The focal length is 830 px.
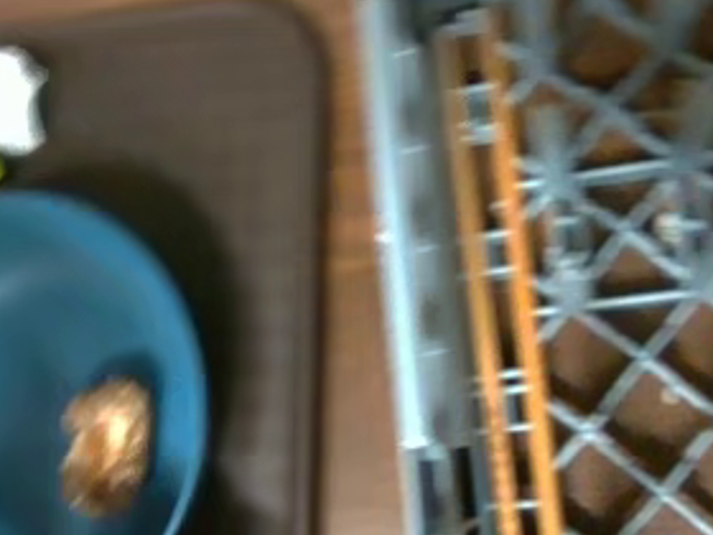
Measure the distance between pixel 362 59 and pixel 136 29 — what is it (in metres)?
0.123

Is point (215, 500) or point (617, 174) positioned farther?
point (215, 500)

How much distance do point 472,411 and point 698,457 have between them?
0.094m

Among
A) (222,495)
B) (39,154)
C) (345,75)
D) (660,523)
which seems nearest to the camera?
(660,523)

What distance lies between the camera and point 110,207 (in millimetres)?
424

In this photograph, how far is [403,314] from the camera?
0.896ft

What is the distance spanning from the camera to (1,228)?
394 millimetres

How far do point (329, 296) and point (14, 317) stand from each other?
16.5 centimetres

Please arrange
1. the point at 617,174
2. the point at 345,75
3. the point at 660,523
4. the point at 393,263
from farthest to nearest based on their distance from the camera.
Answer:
the point at 345,75 → the point at 617,174 → the point at 660,523 → the point at 393,263

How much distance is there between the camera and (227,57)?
424 millimetres

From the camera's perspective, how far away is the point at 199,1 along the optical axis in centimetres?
43.4

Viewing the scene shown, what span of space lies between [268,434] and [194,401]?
0.151ft

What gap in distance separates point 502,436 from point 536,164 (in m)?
0.117

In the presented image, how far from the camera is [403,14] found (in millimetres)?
326

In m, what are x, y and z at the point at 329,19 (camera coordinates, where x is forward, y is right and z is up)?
(0.417, -0.013, 0.121)

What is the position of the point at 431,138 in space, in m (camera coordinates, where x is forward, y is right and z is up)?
(0.338, 0.030, 0.051)

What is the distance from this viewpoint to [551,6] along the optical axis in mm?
374

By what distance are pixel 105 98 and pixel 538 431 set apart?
27.8 centimetres

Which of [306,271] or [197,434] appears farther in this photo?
[306,271]

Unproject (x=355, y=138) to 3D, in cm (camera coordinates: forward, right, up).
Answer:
(40.0, -0.1, 6.0)

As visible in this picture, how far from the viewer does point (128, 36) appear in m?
0.441

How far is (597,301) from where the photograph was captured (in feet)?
1.116

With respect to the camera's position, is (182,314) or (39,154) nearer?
(182,314)
